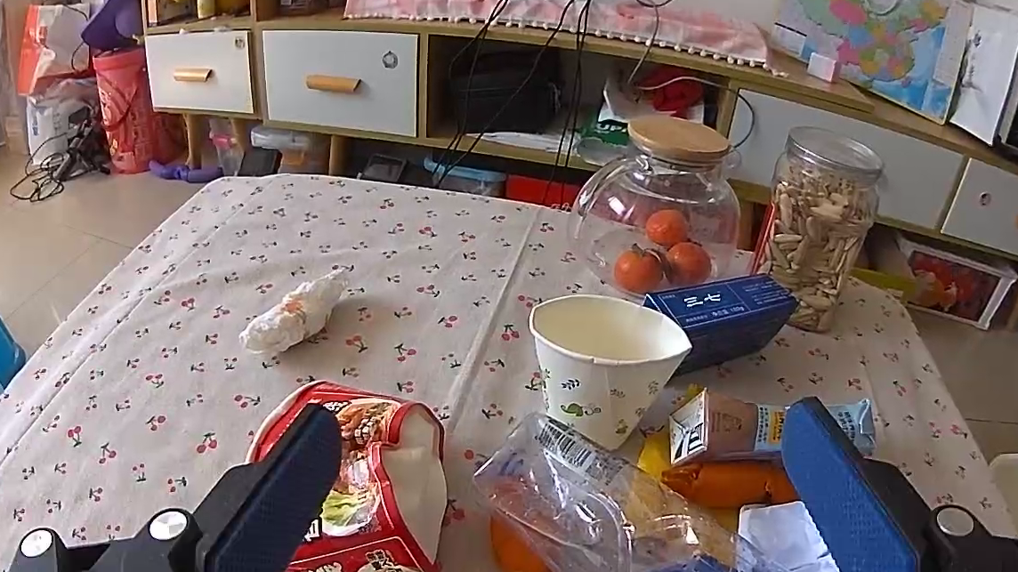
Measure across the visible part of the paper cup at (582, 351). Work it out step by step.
True span ≈ 8.0 cm
Opposite edges: (530, 321), (657, 394)
Span in pixels = √((657 - 530)² + (394 - 321)²) = 146 px
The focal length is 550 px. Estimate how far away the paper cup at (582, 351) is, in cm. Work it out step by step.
Depth = focal length × true span / span in pixels = 550 × 8.0 / 146 = 30.1 cm
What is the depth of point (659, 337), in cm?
30.1
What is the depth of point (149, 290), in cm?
37.6
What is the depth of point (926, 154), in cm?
83.8
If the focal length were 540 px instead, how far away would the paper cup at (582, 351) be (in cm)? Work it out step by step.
Depth = focal length × true span / span in pixels = 540 × 8.0 / 146 = 29.6 cm
